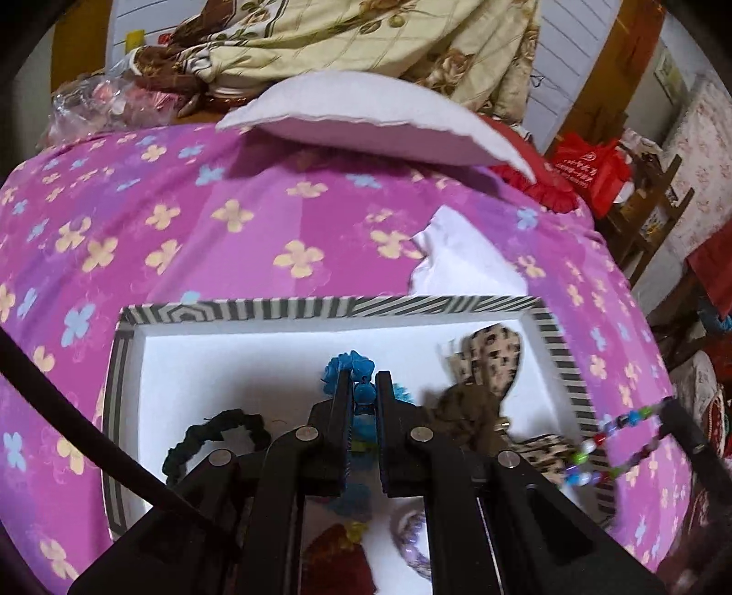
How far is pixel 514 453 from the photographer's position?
66 millimetres

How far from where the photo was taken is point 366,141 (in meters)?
0.292

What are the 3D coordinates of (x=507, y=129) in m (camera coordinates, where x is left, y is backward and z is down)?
(-0.339, -0.515, -0.427)

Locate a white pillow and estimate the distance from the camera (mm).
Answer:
(380, 124), 251 mm

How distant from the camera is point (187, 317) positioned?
0.474 ft

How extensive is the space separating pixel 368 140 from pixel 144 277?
27.4 centimetres

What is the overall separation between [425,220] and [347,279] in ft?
0.448

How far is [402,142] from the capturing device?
0.294 meters

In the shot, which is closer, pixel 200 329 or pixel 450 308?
pixel 200 329

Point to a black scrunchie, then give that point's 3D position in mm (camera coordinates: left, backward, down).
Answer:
(215, 433), at (81, -124, 67)

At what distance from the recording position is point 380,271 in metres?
0.244

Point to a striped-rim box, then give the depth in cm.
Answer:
(320, 308), 16.8 cm

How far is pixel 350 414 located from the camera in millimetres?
94

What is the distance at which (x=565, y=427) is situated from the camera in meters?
0.187

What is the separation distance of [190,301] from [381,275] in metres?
0.155

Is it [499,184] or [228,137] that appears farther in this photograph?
[499,184]

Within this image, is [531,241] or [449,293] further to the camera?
[531,241]

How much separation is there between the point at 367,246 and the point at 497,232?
19.8cm

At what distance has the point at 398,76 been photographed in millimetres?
539

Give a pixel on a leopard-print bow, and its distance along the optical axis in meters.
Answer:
(494, 362), 0.177 meters

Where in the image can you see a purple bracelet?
(410, 536)

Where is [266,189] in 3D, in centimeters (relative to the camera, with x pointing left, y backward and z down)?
(10.4, -26.4, -12.4)
